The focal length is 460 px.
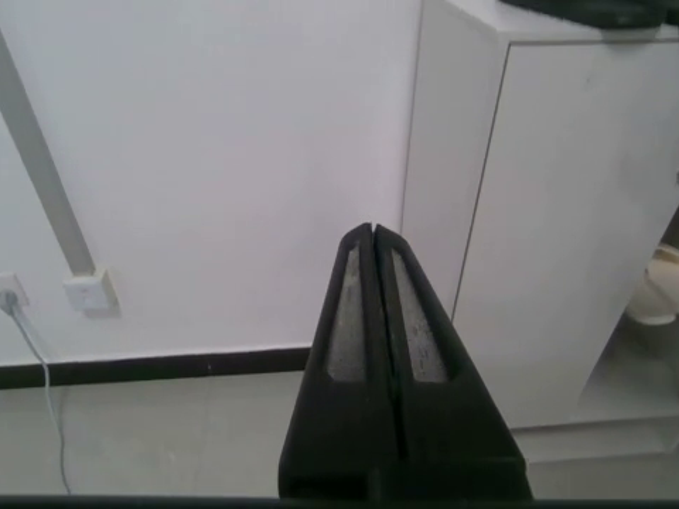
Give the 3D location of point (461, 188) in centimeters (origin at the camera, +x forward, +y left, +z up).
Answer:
(51.3, -13.4, 7.2)

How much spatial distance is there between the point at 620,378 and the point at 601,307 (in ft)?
1.104

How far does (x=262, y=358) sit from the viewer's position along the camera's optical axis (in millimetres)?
961

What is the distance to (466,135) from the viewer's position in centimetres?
49.0

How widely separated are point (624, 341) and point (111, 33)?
1024 millimetres

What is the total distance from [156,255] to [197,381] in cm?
32.2

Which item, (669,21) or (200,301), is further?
(200,301)

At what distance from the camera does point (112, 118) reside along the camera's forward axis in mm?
664

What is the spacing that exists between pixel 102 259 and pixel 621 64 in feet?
2.566

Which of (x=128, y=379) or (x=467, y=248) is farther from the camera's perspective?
(x=128, y=379)

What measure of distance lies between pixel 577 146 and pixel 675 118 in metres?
0.097

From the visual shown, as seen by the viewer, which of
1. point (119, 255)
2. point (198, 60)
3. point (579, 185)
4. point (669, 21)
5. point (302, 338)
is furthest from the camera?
point (302, 338)

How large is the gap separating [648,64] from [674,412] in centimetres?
65.9

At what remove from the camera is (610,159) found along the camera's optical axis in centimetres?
47.1

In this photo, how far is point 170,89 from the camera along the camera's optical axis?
65.1 centimetres

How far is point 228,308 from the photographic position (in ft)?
2.920

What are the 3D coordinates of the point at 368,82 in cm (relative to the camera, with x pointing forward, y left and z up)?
(67.2, -4.2, 24.6)

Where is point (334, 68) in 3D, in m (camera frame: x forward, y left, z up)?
(0.657, 0.007, 0.261)

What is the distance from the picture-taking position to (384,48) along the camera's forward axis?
2.125 feet

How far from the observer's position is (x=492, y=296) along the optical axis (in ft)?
1.852

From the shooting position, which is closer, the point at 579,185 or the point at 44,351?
the point at 579,185

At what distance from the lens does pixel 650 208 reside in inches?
20.37

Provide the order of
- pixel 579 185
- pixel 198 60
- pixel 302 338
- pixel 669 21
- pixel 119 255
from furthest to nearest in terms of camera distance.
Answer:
1. pixel 302 338
2. pixel 119 255
3. pixel 198 60
4. pixel 579 185
5. pixel 669 21
